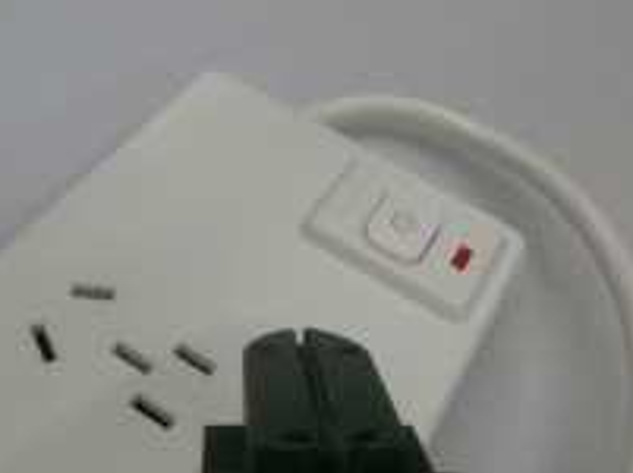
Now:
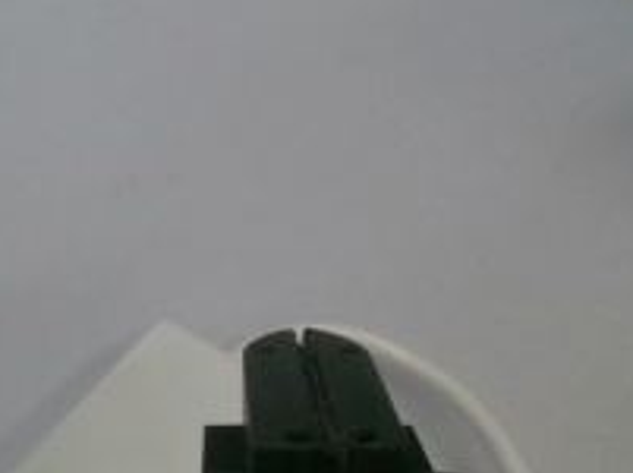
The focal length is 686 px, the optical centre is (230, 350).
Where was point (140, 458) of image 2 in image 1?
[190, 201]
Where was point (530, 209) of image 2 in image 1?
[620, 0]
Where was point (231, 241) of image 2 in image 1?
[283, 18]
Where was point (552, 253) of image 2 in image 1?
out of view
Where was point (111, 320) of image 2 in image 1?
[152, 91]
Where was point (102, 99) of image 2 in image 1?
out of view
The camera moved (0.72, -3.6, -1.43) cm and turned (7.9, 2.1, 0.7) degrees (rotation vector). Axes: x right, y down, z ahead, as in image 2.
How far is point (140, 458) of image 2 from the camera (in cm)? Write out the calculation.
Same point in image 1: (190, 201)
Lens distortion: small
Without the rotation = (190, 201) rotated by (-7.9, -2.1, -0.7) degrees = (165, 298)
Disparity in y = 298 − 458 = -160 px
Pixels from centre = 298 − 350 = -52 px
Depth = (focal length × move down − pixels from centre × move ahead) ÷ disparity = (686 × (-3.6) − (-52) × (-1.43)) ÷ (-160) = (-2469.6 − 74.36) ÷ (-160) = -2543.96 ÷ (-160) = 15.9 cm
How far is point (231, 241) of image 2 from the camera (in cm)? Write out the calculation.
Same point in image 1: (283, 18)
Lens distortion: small
Without the rotation = (283, 18) rotated by (-7.9, -2.1, -0.7) degrees = (252, 128)
Disparity in y = 128 − 241 = -113 px
Pixels from centre = 128 − 350 = -222 px
Depth = (focal length × move down − pixels from centre × move ahead) ÷ disparity = (686 × (-3.6) − (-222) × (-1.43)) ÷ (-113) = (-2469.6 − 317.46) ÷ (-113) = -2787.06 ÷ (-113) = 24.7 cm
